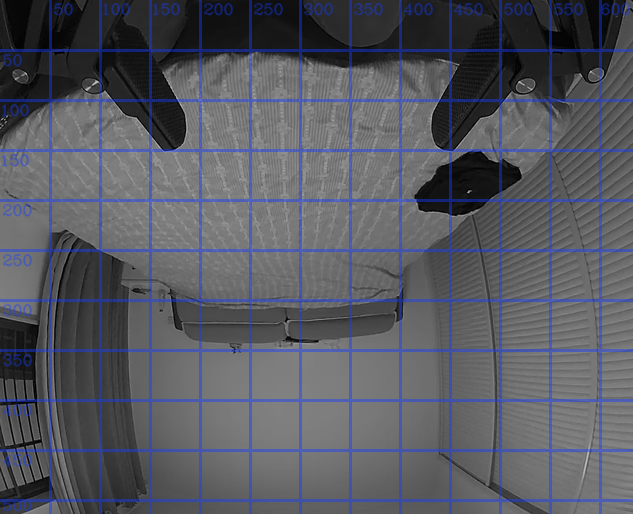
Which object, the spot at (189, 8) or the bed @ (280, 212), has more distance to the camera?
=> The bed @ (280, 212).
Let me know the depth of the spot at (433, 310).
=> 263.8 cm.
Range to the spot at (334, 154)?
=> 64.6 cm.
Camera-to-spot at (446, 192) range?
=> 76.3 cm.
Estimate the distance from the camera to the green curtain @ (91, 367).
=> 165.3 cm.
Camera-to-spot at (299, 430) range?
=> 229.2 cm.
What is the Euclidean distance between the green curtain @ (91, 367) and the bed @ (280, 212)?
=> 200.3 cm.
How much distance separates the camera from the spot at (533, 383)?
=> 122.9 cm.
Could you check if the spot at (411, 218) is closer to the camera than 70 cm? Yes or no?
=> No.
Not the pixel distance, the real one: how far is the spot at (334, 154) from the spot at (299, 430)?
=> 241.8 cm.
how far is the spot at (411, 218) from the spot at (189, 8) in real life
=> 93.0 cm.
